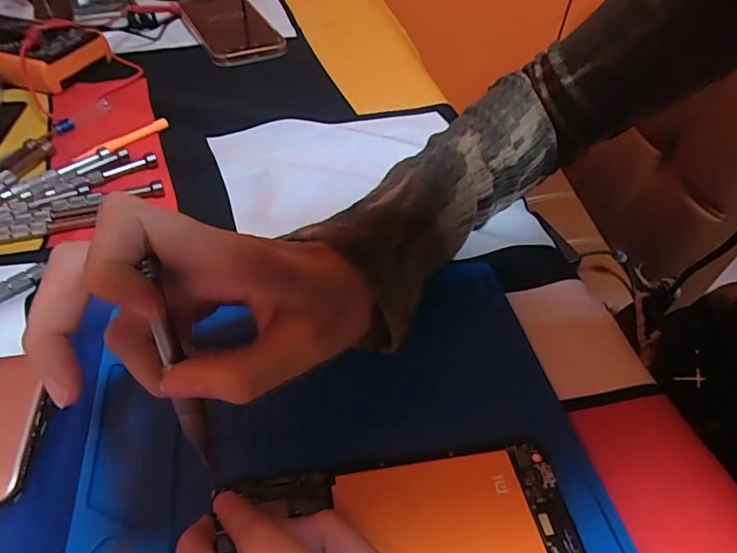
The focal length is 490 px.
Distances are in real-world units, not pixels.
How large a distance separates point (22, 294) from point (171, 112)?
0.720ft

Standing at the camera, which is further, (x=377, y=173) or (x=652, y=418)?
(x=377, y=173)

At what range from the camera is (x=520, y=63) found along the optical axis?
0.589 metres

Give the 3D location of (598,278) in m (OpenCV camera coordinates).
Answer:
(0.336, 0.004, 0.738)

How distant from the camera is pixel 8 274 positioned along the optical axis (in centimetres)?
28.5

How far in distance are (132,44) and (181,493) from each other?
48.7cm

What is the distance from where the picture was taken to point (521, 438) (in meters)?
0.229

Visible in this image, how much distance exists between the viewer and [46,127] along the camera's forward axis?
417 millimetres

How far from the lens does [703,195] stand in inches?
24.39

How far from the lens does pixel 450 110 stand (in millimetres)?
454

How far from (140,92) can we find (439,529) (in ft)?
1.496

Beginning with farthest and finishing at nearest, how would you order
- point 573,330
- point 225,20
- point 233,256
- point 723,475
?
point 225,20 > point 573,330 > point 723,475 > point 233,256

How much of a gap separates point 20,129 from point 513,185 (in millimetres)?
426

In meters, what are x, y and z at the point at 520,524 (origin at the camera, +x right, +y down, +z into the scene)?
(0.062, 0.102, 0.200)

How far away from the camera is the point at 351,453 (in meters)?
0.225

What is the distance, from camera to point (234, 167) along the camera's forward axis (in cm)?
37.9

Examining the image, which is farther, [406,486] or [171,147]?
[171,147]

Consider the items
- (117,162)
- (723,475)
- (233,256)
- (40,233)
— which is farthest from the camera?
(117,162)

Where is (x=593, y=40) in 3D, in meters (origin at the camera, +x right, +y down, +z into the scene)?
(0.132, -0.138, 0.303)

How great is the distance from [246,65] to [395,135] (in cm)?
20.1

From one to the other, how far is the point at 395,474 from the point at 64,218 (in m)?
0.274

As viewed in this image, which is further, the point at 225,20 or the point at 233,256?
the point at 225,20

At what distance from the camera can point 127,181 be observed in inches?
14.32
